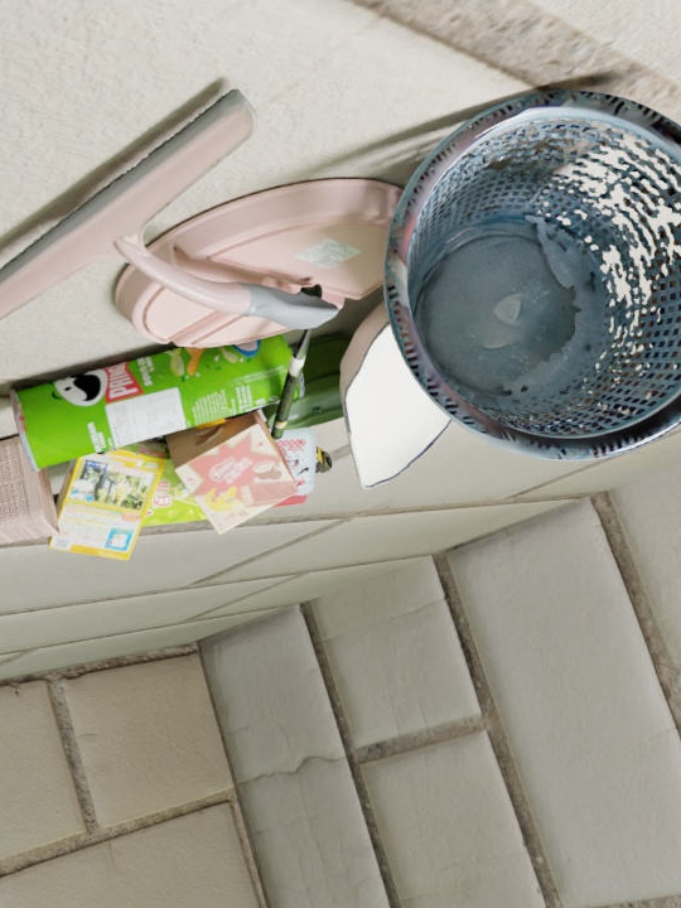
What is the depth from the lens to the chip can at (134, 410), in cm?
96.6
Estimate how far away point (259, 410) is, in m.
1.065
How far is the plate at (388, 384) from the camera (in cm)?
104.2
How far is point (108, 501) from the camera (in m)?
1.145
